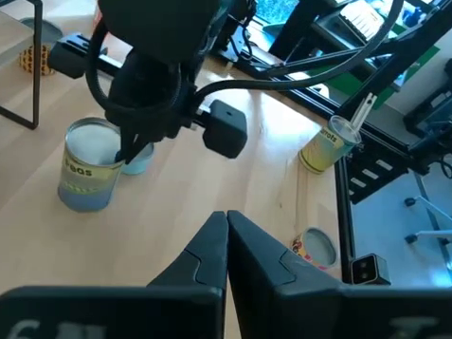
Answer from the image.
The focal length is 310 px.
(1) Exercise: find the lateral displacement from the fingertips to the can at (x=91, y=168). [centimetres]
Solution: From here, 11.5 centimetres to the left.
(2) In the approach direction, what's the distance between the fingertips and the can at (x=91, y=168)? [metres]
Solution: Close to 0.197 metres.
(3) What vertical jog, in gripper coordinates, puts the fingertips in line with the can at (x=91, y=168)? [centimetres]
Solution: You'd move 4.9 centimetres down.
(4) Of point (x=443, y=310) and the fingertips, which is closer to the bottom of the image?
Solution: Point (x=443, y=310) is closer to the bottom edge than the fingertips.
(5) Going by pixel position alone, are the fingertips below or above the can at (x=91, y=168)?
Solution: In the image, the fingertips are below the can at (x=91, y=168).
